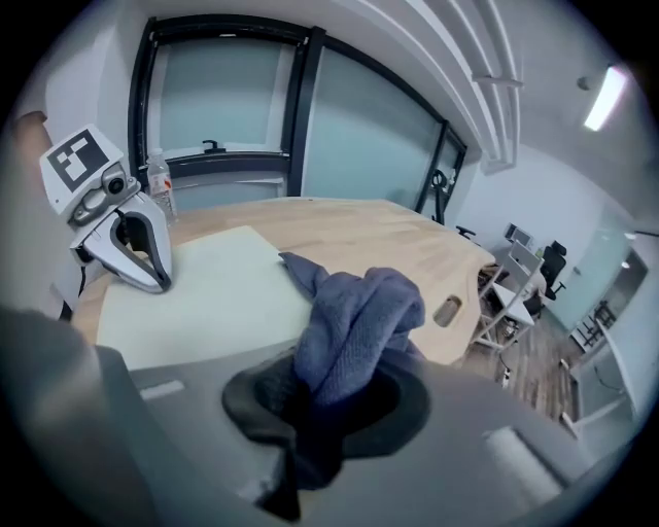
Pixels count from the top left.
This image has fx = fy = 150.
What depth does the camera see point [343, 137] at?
958 millimeters

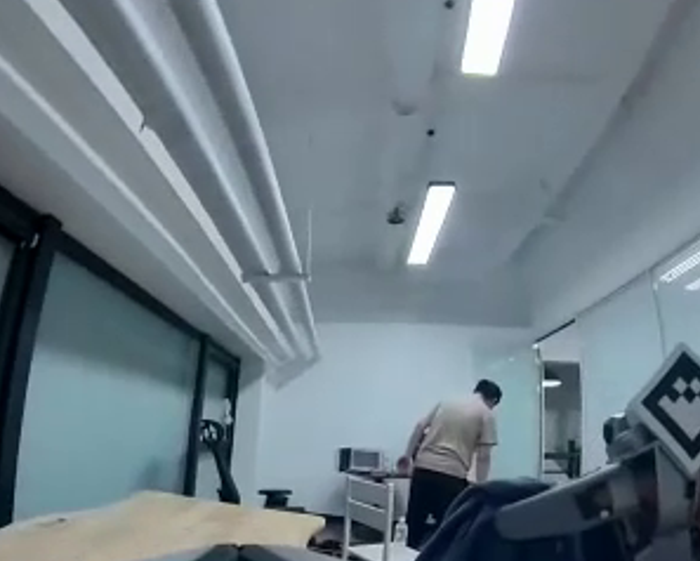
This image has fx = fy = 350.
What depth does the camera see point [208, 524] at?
891 millimeters

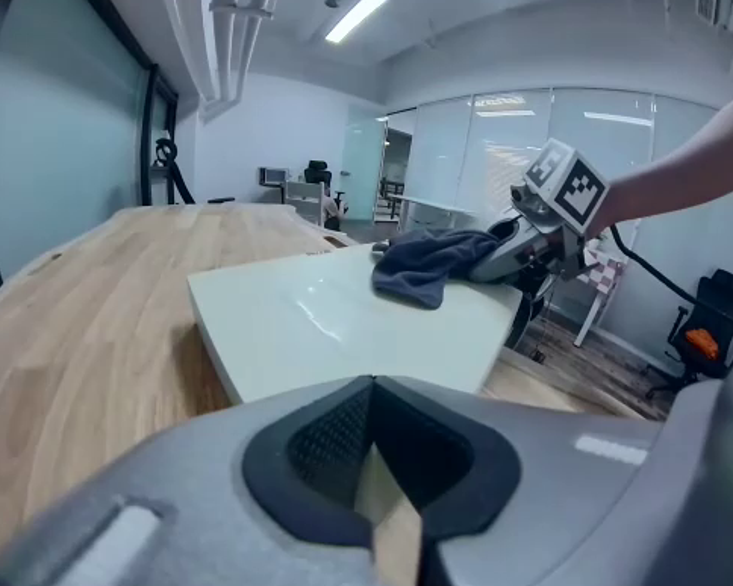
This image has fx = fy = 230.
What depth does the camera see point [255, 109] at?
2693 millimeters

